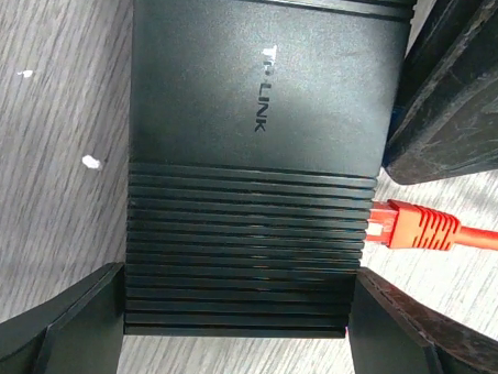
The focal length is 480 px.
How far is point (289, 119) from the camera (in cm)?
11.7
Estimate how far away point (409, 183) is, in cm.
13.6
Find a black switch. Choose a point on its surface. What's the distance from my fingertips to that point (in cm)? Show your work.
Where the fingertips would meet: at (231, 274), depth ≈ 14.9 cm
Black switch: at (247, 138), depth ≈ 11.7 cm
Forward = object depth - fingertip depth = 11.7 - 14.9 = -3.2 cm
Right of the fingertips ≈ 0.5 cm
Down from the fingertips ≈ -3.7 cm
Distance = √(forward² + right² + down²) = √((-3.2)² + 0.5² + (-3.7)²) = 4.9 cm
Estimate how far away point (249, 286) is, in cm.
13.0
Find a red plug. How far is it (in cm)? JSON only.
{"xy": [413, 224], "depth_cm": 14.4}
